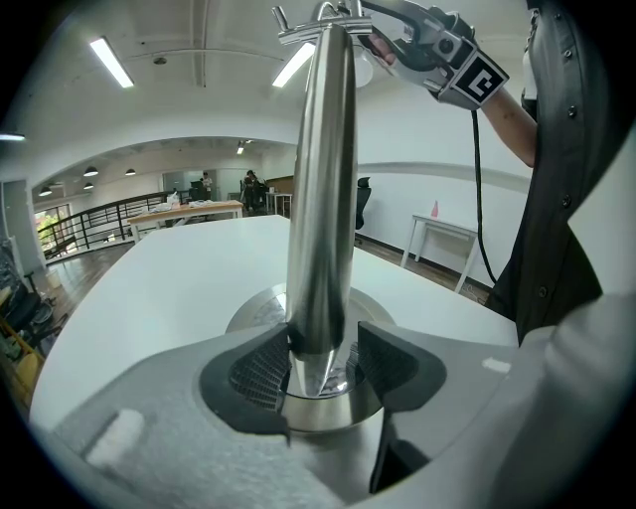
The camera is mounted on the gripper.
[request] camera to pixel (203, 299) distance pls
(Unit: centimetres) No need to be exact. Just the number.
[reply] 18
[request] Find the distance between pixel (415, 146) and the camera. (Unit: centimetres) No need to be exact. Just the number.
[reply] 173
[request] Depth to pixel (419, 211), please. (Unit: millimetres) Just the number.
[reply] 2016
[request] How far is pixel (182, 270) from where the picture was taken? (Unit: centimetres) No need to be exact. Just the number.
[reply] 24
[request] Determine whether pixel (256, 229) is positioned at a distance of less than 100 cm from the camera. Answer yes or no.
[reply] Yes
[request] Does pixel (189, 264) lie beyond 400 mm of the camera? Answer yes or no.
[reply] No
